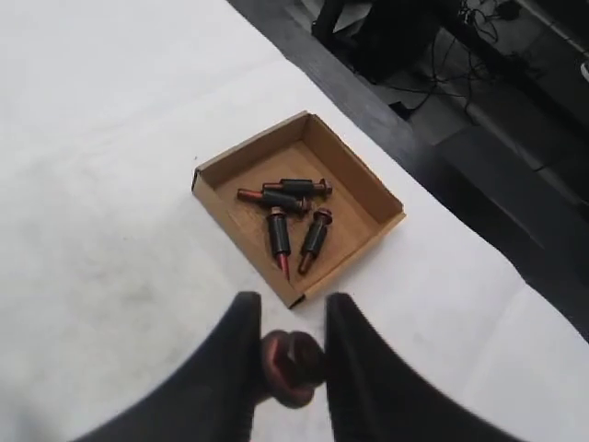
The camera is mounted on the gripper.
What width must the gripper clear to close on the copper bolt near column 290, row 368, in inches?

0.6 inches

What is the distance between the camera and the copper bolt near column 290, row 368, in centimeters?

10.3 centimeters

